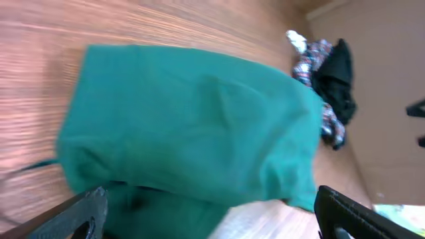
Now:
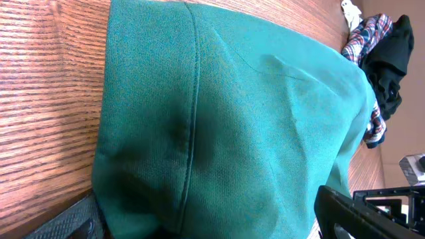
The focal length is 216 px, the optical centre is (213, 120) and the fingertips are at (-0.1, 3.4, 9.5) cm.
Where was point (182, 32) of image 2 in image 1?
[128, 65]
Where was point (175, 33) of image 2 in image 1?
[123, 65]
